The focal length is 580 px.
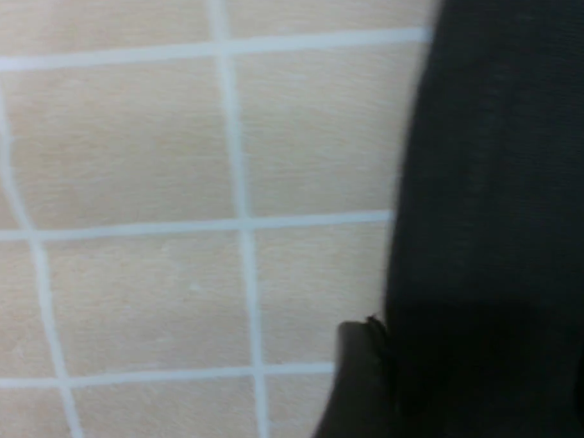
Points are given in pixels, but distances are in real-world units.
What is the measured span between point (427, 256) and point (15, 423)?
0.109 meters

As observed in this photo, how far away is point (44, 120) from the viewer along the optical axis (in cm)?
11.9

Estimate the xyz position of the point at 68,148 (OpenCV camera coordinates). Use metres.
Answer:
(-0.047, -0.015, 0.121)

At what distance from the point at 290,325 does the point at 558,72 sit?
0.077 meters

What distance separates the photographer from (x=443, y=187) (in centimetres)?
12.1

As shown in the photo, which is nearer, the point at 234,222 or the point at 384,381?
the point at 384,381

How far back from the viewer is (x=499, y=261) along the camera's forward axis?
126mm

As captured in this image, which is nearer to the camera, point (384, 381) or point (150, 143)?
point (384, 381)

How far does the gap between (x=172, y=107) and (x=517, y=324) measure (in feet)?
0.290

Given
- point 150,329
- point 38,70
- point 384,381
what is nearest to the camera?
point 384,381

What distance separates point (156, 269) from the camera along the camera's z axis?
131mm

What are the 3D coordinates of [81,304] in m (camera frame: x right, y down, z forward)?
(-0.049, 0.020, 0.133)

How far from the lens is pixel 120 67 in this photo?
0.116m

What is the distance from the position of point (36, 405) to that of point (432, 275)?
0.330 ft

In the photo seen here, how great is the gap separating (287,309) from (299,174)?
0.033m

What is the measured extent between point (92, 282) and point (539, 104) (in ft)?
0.334

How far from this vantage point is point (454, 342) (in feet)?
0.433

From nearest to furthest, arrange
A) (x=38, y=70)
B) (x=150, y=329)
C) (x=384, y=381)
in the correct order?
1. (x=384, y=381)
2. (x=38, y=70)
3. (x=150, y=329)

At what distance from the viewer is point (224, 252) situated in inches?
5.14

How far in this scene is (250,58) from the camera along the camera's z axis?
11.7 cm

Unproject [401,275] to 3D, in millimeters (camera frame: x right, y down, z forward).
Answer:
(24, 12, 128)

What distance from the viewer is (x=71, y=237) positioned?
12.8 cm
